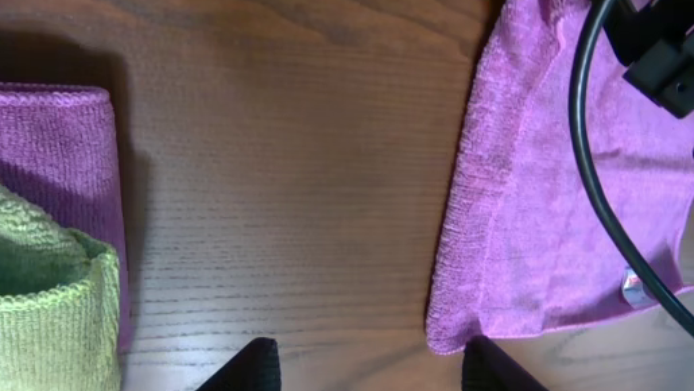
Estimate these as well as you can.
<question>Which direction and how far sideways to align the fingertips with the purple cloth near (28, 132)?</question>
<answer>I need to move sideways to line up with the purple cloth near (28, 132), and the move is 11.5 centimeters to the left.</answer>
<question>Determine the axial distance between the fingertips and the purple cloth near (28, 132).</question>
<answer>To be level with the purple cloth near (28, 132), the gripper must still advance 7.5 centimeters.</answer>
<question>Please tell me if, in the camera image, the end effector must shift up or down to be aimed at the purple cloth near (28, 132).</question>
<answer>Pointing the TCP at the purple cloth near (28, 132) means moving it in the image up.</answer>
